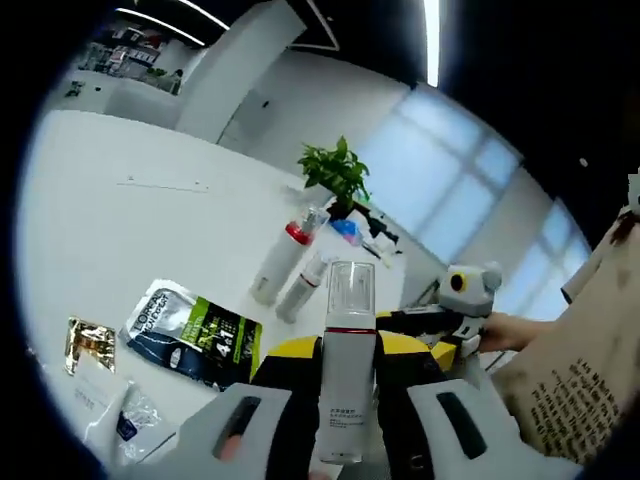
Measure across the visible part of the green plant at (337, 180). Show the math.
Physical size ≈ 29.6 cm
Opposite edges: (328, 150), (346, 207)
Apparent size = √((346 - 328)² + (207 - 150)²) = 60 px
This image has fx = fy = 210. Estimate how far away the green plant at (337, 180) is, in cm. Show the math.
Depth = focal length · physical size / apparent size = 210 · 29.6 / 60 = 103.6 cm
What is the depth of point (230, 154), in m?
0.922
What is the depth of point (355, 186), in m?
1.014
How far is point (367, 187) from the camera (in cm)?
225.3
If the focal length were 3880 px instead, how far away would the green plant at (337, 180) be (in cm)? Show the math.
Depth = focal length · physical size / apparent size = 3880 · 29.6 / 60 = 1914.1 cm
